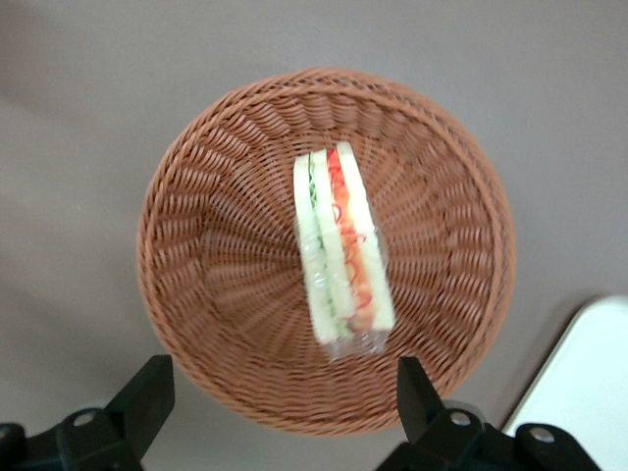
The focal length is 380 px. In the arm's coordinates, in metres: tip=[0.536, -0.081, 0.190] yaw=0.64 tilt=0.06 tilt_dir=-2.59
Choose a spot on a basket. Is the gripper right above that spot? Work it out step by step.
Basket: at (219, 262)
Spot straight below the gripper: (303, 307)
Offset right in the image ≈ -0.085 m
Offset up in the image ≈ 0.005 m
Image right, in the arm's axes = (cos(yaw), sin(yaw)) = (cos(0.64), sin(0.64)) = (0.802, 0.597)
Image up, in the arm's axes = (-sin(yaw), cos(yaw)) = (-0.597, 0.802)
Move = offset right × image right + offset up × image up = -0.085 × (0.802, 0.597) + 0.005 × (-0.597, 0.802) = (-0.071, -0.047) m
Goal = tip + move = (0.536, -0.081) + (-0.071, -0.047) = (0.465, -0.128) m
Length of the move = √((-0.071)² + (-0.047)²) = 0.085 m
Lined up (within 0.02 m)? 0.085 ≥ 0.02, so no
